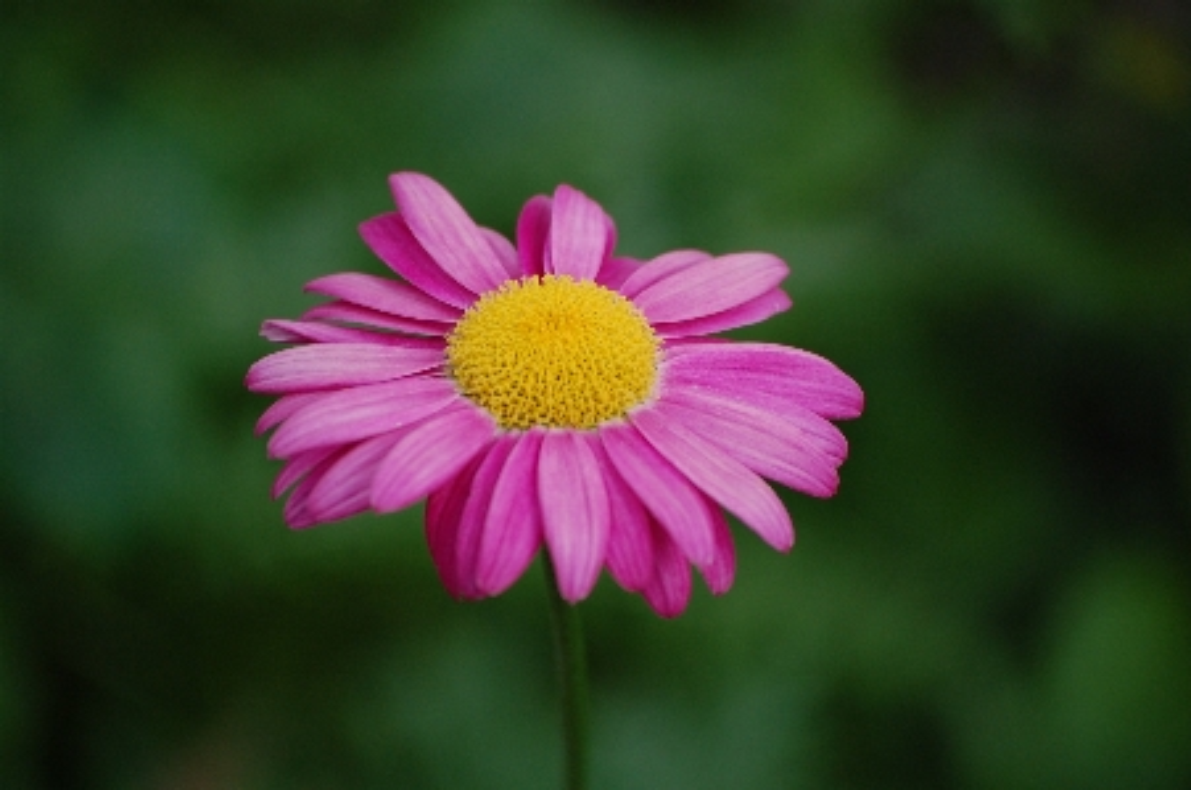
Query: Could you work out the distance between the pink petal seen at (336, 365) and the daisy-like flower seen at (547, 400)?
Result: 2 cm.
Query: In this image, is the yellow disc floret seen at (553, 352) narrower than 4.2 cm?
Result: Yes.
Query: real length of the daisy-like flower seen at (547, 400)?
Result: 6 cm.
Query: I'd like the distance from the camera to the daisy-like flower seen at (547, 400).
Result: 21 cm.
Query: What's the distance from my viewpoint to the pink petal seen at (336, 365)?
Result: 21 cm.
